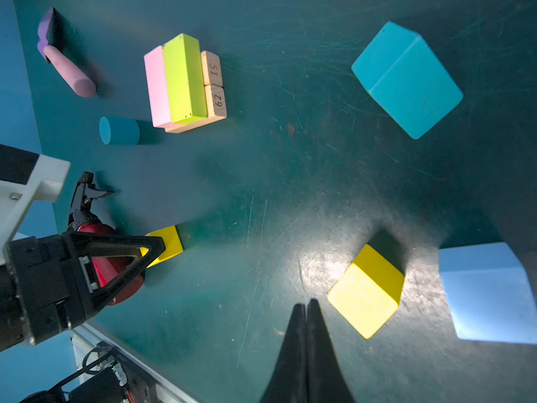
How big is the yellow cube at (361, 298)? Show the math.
Physical size ≈ 4.1 cm
Opposite edges: (345, 318), (392, 264)
Size in pixels = √((392 − 345)² + (318 − 264)²) = 72 px
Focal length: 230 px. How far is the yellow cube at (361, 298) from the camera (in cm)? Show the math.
Depth = focal length × physical size ÷ size in pixels = 230 × 4.1 ÷ 72 = 13.1 cm
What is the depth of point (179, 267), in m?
0.270
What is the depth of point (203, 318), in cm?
25.7
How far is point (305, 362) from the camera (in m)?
0.065
